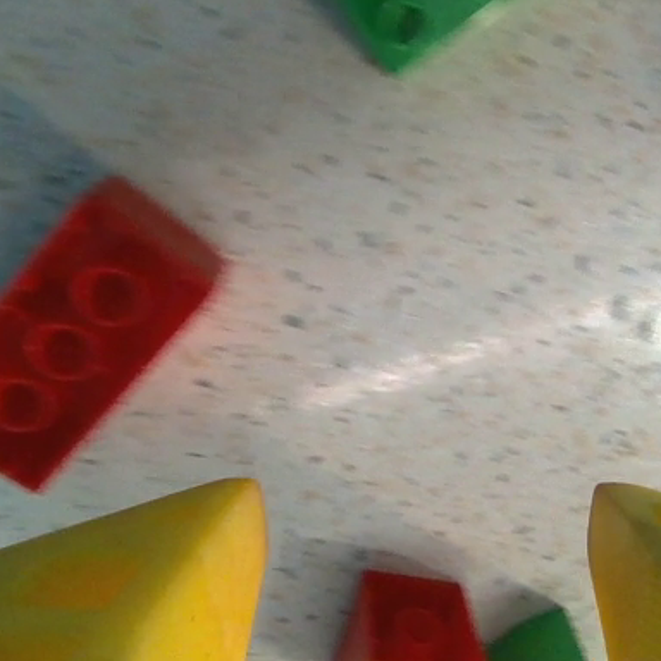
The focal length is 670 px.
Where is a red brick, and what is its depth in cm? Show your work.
Position in the image: (64, 329)
Edges: (9, 289), (128, 389)
Size in the image = sqrt((128 - 9)^2 + (389 - 289)^2) = 155 px
True size: about 3.0 cm
Distance from the camera = focal length * true size / size in the image = 670 * 3.0 / 155 = 13.0 cm
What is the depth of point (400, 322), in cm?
16.8
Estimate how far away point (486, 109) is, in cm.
15.3
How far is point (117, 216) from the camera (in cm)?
12.9
